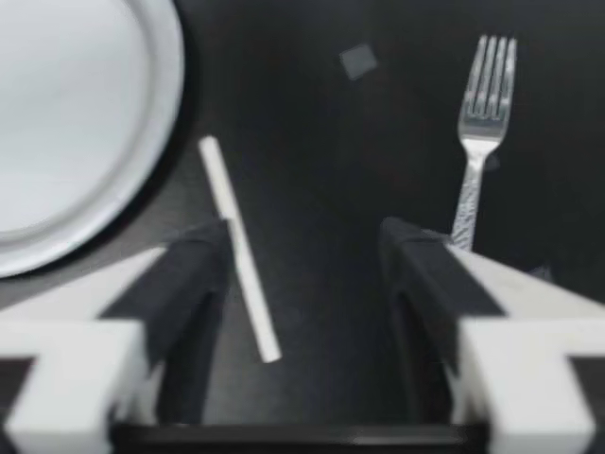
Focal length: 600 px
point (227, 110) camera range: 384 mm.
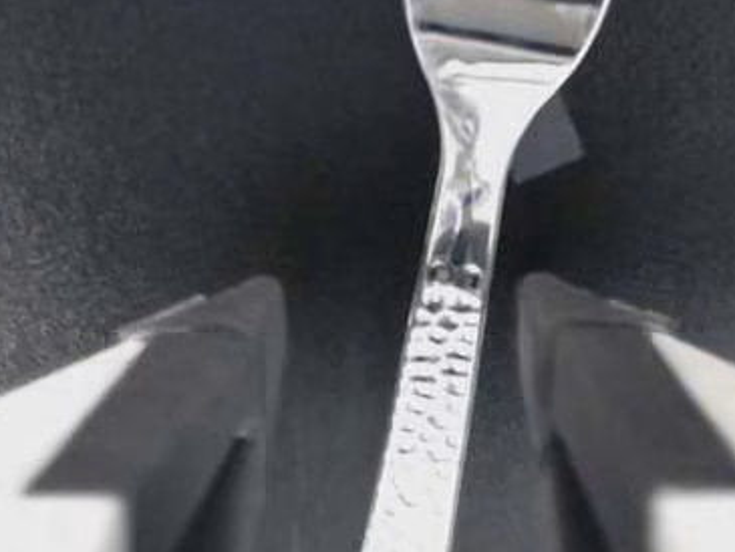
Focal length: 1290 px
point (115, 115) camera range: 167 mm.
